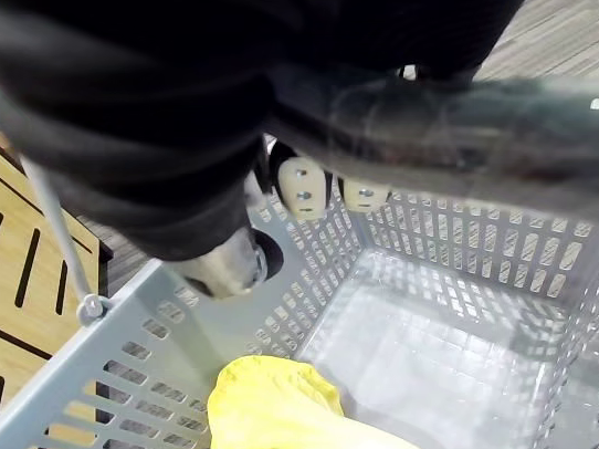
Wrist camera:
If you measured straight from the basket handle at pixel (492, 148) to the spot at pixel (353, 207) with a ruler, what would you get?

5.8 cm

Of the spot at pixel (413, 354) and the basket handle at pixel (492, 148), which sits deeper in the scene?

the spot at pixel (413, 354)

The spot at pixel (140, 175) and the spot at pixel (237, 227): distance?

2.9 cm

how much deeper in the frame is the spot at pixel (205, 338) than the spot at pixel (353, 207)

13.8 cm

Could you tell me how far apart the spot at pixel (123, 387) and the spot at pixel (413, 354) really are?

24.2 cm

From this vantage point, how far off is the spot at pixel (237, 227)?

8.6 cm

